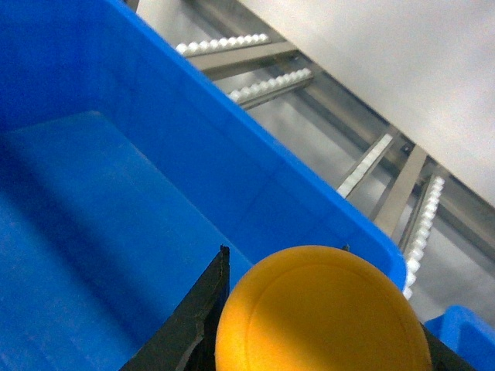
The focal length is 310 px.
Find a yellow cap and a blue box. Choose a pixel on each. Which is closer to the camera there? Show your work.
Yellow cap: at (313, 308), depth ≈ 6.1 cm
Blue box: at (134, 170), depth ≈ 40.0 cm
Depths: 6.1 < 40.0
Answer: yellow cap
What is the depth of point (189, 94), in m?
0.315
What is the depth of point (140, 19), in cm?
32.3
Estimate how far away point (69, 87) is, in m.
0.381
